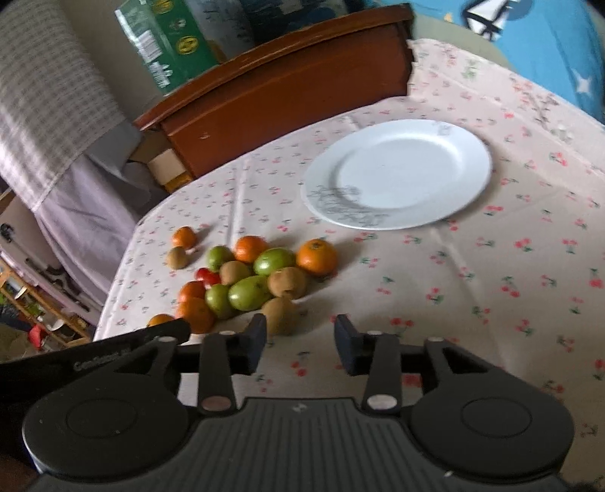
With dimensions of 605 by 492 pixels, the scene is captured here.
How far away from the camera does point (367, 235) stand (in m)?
0.24

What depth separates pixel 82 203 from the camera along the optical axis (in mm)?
527

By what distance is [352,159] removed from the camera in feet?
1.07

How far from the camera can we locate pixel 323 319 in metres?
0.20

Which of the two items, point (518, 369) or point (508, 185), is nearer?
point (518, 369)

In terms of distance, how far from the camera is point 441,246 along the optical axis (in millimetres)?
198

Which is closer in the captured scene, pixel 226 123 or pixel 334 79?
pixel 334 79

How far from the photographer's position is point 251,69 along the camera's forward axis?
36.7 centimetres

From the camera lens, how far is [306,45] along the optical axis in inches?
13.21

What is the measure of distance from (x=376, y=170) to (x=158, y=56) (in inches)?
15.02

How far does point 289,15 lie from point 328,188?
502 millimetres

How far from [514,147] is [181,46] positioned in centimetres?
47.0

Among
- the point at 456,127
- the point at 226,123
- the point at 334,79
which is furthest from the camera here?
the point at 226,123

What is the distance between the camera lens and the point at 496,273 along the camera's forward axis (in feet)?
0.53

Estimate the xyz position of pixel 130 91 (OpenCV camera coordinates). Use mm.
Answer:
(-539, -520, 670)

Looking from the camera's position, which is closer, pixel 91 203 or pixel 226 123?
pixel 226 123

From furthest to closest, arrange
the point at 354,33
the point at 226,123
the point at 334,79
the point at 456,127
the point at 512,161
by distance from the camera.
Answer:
the point at 226,123 > the point at 334,79 > the point at 354,33 > the point at 456,127 > the point at 512,161

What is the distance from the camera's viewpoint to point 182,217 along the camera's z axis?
0.42 m

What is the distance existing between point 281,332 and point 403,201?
0.518 ft

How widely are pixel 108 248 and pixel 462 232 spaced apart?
74.5 centimetres

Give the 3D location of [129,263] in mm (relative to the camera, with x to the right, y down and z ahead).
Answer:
(-275, 16, 399)

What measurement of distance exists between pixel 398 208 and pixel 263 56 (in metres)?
0.31

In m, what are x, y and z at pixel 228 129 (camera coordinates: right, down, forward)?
(-0.120, -0.213, 0.440)
